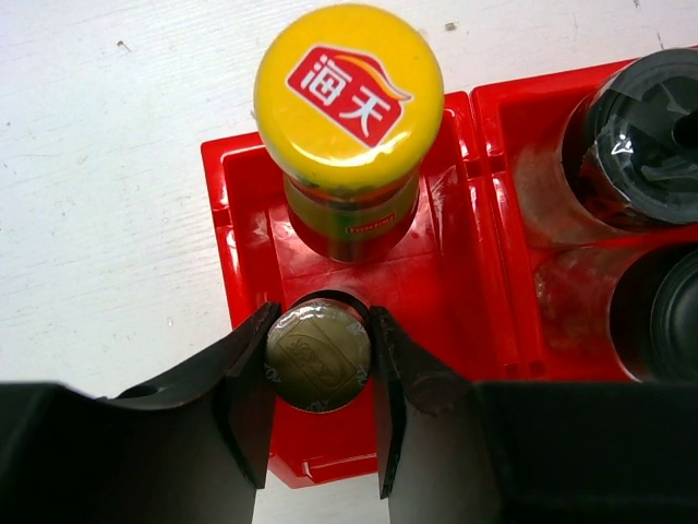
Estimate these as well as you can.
Does the TCP fall short of the red tray near <440, 281> after 5.6 centimeters along its heading? Return a boolean.
Answer:
True
Is the yellow-capped bottle near <350, 86> inside 12 centimeters of the manipulator's finger tips? Return a boolean.
Answer:
True
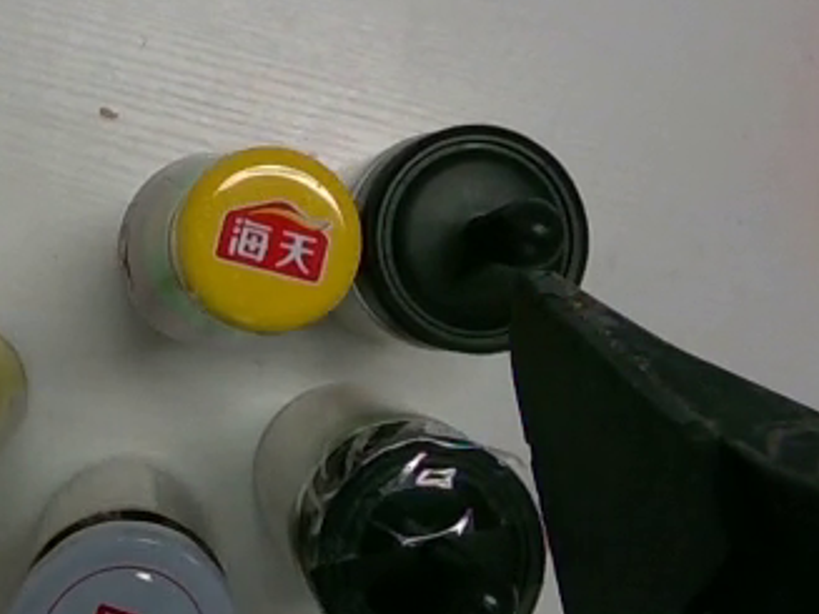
Is the yellow cap near <269, 221> inside 1 centimeter of the manipulator's finger tips? Return a boolean.
Answer:
False
